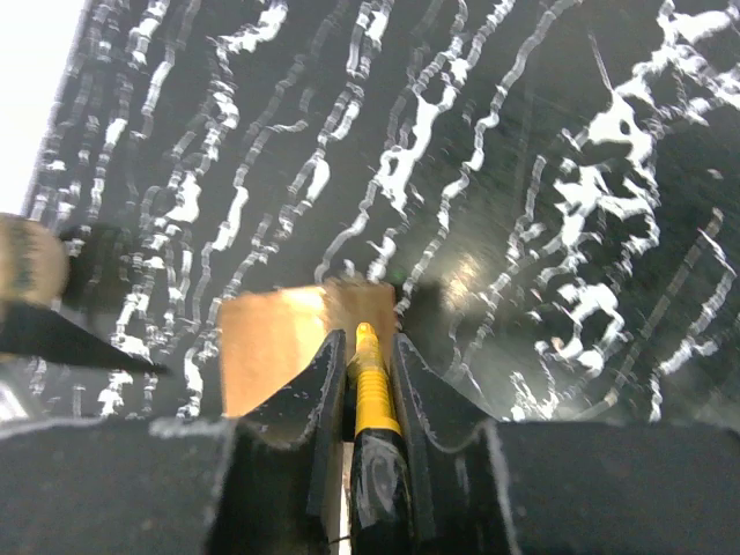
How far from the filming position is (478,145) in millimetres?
247

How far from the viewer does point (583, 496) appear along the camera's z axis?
31 millimetres

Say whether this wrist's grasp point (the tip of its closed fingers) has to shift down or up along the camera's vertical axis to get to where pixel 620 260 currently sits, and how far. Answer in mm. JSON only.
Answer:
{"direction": "up", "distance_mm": 30}

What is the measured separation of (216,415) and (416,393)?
299 mm

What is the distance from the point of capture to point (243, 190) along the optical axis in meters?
0.334

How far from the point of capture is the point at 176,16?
14.63 inches

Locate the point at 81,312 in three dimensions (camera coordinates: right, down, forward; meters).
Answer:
(-0.288, 0.030, 0.441)

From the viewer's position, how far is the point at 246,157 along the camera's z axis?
33.2cm

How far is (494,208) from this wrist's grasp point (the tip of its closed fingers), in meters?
0.129

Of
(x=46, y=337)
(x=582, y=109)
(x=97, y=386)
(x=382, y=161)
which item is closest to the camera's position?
(x=46, y=337)

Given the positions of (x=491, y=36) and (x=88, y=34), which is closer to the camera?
(x=491, y=36)

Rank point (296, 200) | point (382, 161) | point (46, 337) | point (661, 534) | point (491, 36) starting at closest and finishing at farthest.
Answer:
point (661, 534) < point (46, 337) < point (491, 36) < point (382, 161) < point (296, 200)

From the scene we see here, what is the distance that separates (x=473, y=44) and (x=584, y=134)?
0.266ft

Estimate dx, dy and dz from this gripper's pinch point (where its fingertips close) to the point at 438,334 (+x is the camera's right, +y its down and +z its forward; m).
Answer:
(0.038, 0.010, 0.109)

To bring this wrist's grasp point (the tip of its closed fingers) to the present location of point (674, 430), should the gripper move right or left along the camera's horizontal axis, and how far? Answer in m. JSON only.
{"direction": "right", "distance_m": 0.024}

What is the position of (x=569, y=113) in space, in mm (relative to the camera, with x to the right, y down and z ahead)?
(97, -84, 224)

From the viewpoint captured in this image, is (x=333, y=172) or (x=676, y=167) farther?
(x=333, y=172)

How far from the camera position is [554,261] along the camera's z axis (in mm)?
228

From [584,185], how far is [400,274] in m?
0.109

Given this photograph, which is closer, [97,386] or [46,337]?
[46,337]

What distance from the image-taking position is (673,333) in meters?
0.203

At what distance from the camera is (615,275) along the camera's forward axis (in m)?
0.215

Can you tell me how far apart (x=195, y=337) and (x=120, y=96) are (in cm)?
23.6

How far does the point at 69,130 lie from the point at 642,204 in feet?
1.668

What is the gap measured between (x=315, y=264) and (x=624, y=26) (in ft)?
0.696

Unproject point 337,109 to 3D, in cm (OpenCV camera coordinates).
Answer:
(-2.4, -11.2, 29.3)

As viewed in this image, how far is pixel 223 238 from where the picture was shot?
1.127 ft
